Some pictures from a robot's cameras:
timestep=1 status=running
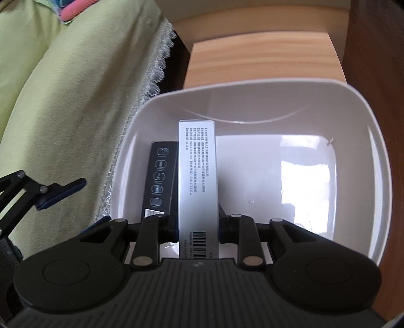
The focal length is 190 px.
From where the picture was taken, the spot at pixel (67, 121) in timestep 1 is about 0.30 m away.
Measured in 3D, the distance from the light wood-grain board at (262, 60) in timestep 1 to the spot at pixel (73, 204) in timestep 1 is 0.47 m.
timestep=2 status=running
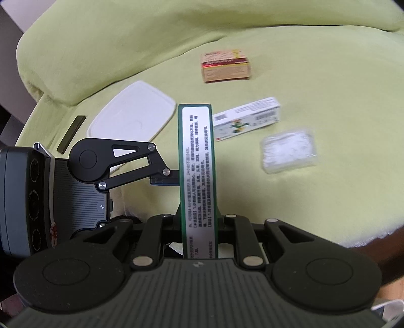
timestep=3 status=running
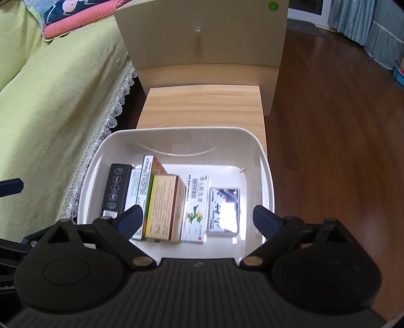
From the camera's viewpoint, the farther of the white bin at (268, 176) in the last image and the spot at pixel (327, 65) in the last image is the spot at pixel (327, 65) in the last image.
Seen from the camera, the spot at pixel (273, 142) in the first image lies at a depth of 0.28 m.
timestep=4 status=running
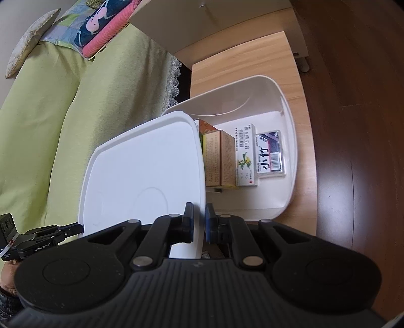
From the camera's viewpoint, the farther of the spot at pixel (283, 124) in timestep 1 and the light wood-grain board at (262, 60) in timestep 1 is the light wood-grain board at (262, 60) in timestep 1.
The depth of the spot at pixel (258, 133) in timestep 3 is 0.42 m.
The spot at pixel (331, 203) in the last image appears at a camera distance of 0.41 m.
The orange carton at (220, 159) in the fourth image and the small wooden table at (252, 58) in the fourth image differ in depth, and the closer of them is the orange carton.
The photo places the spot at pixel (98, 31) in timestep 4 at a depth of 0.77 m.
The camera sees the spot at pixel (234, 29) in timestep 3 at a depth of 0.35 m.
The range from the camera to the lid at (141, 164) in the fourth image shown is 0.20 m.
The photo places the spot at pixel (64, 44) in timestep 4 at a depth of 0.77 m.
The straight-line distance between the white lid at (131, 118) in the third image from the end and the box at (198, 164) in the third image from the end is 0.40 m.
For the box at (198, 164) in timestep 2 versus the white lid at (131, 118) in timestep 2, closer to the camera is the box.
